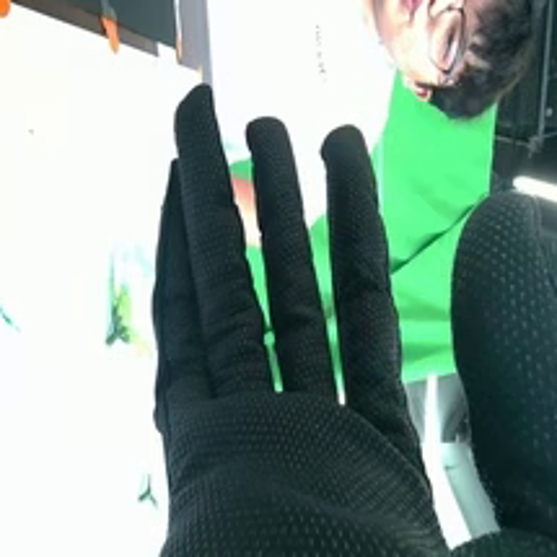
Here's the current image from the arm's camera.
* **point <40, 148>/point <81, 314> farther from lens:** Point <81, 314>.
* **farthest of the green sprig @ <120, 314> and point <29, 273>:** The green sprig @ <120, 314>.
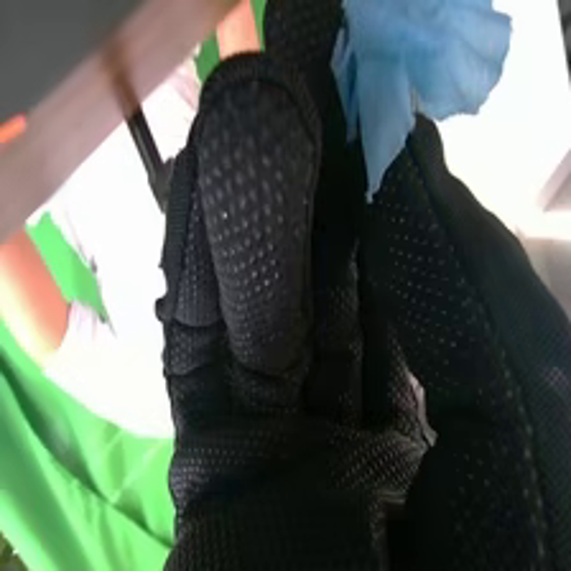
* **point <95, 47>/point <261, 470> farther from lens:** Point <95, 47>.
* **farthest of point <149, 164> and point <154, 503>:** Point <154, 503>.
